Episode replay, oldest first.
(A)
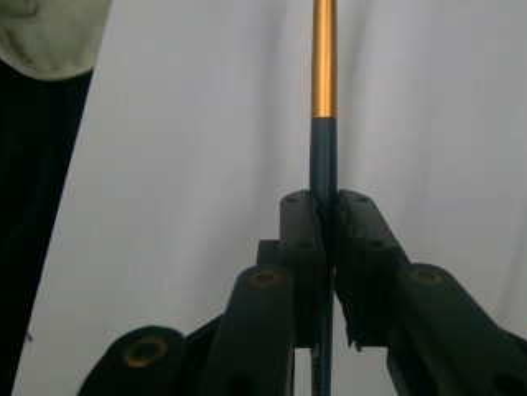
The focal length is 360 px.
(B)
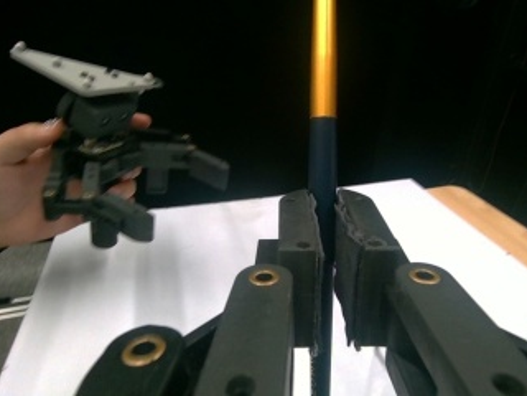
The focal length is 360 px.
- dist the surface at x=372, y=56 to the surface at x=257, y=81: 15.6 in
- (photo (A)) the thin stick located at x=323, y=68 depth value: 3.6 in
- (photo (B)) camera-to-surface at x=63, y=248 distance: 16.2 in
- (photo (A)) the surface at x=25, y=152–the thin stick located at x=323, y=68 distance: 7.6 in
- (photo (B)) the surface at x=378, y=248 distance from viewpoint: 2.9 in
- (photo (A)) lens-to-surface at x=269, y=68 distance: 5.5 in
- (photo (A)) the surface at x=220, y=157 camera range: 5.7 in
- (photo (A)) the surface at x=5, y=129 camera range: 8.2 in
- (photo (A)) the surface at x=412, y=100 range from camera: 5.3 in
